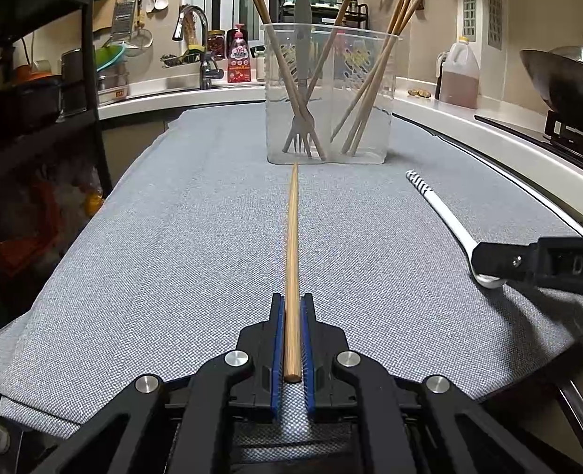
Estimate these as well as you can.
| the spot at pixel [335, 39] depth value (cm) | 24.3 |
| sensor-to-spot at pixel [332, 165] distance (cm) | 31.5 |
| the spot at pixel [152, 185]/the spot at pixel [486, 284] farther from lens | spot at pixel [152, 185] |
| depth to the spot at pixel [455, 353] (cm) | 10.7 |
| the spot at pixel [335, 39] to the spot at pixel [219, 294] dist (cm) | 26.5 |
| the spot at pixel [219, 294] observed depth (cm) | 14.1 |
